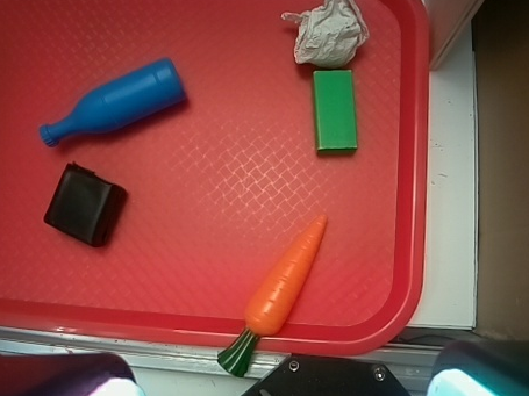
How far away does the black block at (86, 202) sit from the point where this was shot?
=> 0.275 m
From the camera, how far is the blue bottle?
=> 0.279 m
0.02 m wide hole, the green block at (336, 109) pass or not
Return a boolean.
=> false
How long is the green block at (336, 109)?
=> 0.064 m
What's the distance between the red tray at (209, 292) and the orange carrot at (279, 287)?
=> 0.057 m
What distance is there between the blue bottle at (114, 100) and the green block at (336, 109)?
=> 0.166 m
